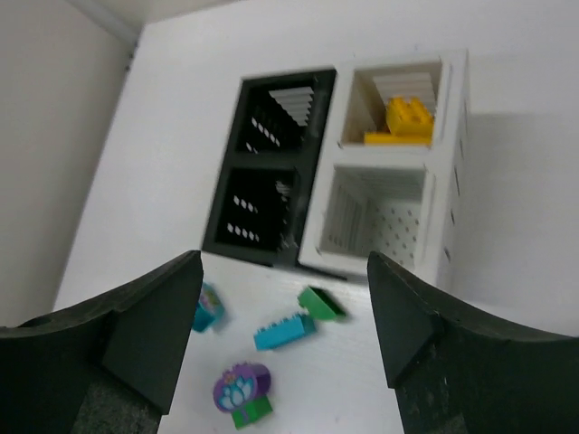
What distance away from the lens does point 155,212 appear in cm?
57.7

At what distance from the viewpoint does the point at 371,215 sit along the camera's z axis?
383 mm

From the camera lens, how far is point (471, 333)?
2.62 inches

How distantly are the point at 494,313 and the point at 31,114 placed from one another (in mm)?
782

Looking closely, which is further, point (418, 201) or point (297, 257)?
point (418, 201)

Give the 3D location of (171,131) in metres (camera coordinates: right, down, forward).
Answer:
(-0.219, -0.144, 0.614)

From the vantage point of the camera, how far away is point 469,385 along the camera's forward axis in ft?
0.20

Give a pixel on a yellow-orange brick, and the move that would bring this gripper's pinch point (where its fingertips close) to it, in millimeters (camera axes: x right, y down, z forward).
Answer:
(407, 117), offset (100, -103, 154)

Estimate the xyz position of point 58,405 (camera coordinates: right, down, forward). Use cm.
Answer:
(-4.4, 3.5, 6.4)

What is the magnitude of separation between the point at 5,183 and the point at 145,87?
0.30 m

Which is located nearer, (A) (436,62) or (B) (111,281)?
(A) (436,62)

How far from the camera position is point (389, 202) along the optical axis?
0.38 m

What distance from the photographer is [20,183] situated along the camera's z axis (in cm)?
62.6

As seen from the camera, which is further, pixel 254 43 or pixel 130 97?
pixel 130 97

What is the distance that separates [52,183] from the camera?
2.199 ft

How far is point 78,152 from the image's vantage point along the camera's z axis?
706mm

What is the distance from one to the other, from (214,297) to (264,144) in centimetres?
21.4
